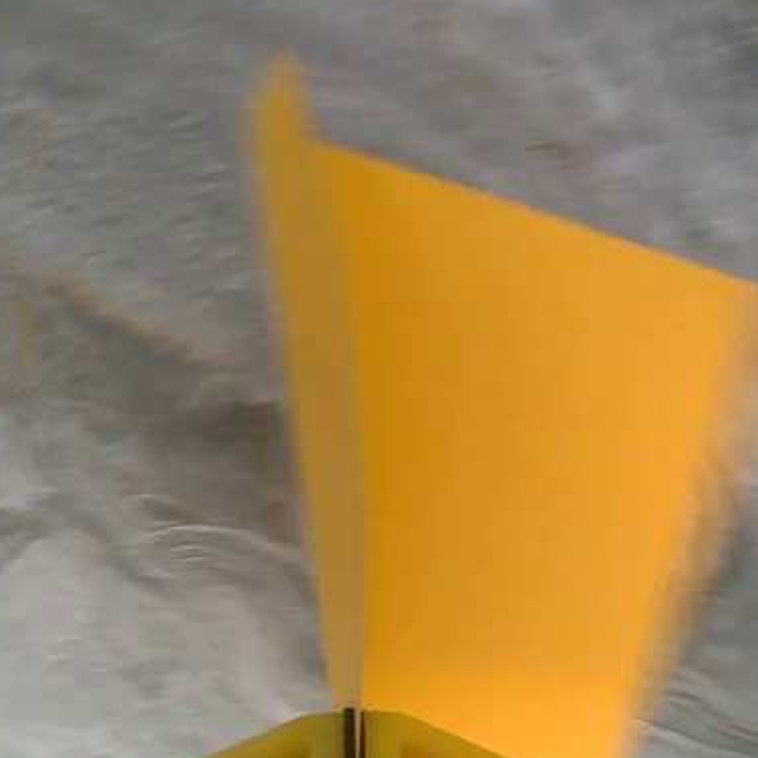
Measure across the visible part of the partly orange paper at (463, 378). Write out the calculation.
Real span: about 13.1 cm
Opposite edges: (332, 688), (535, 211)
Apparent span = sqrt((535 - 332)^2 + (688 - 211)^2) = 518 px
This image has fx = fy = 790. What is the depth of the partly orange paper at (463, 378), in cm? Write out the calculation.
Depth = focal length * real span / apparent span = 790 * 13.1 / 518 = 20.0 cm
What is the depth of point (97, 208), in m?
0.18
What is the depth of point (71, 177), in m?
0.18
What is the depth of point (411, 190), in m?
0.20
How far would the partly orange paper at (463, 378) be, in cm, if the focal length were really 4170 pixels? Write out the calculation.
Depth = focal length * real span / apparent span = 4170 * 13.1 / 518 = 105.5 cm
